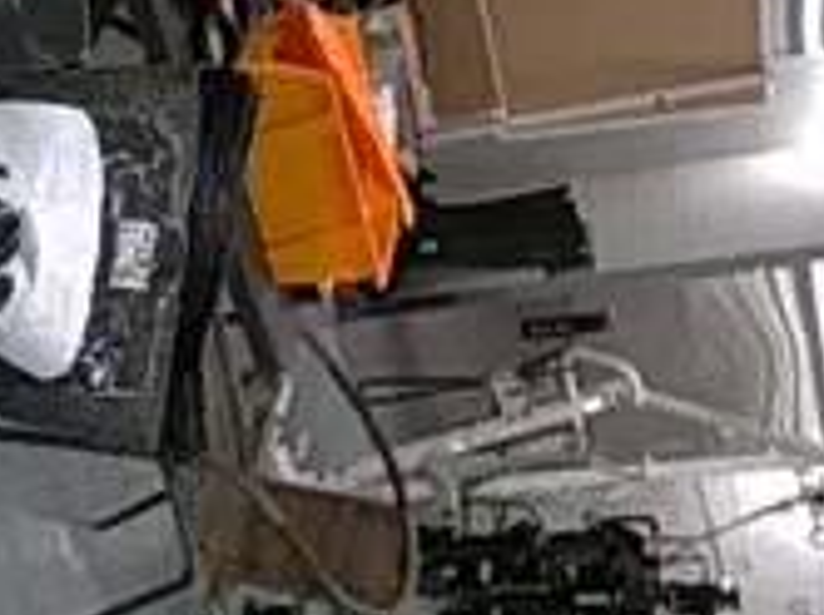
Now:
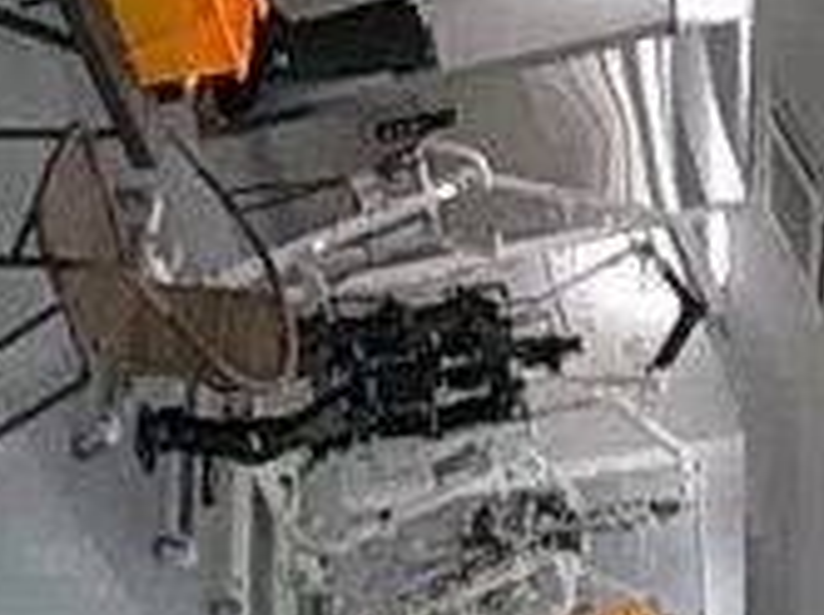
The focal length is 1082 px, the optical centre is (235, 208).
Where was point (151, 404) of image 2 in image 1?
[258, 600]
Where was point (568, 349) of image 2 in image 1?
[723, 602]
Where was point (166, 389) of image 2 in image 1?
[274, 595]
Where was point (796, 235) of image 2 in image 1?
out of view
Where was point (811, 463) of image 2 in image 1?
out of view
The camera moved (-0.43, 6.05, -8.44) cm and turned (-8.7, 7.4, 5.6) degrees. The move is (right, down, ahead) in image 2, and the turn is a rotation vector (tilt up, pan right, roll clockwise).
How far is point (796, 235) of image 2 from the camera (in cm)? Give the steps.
Same point in image 1: out of view, so can't triangulate
Depth ~ 508.6 cm
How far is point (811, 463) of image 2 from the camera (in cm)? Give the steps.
Same point in image 1: out of view, so can't triangulate
Depth ~ 570.1 cm
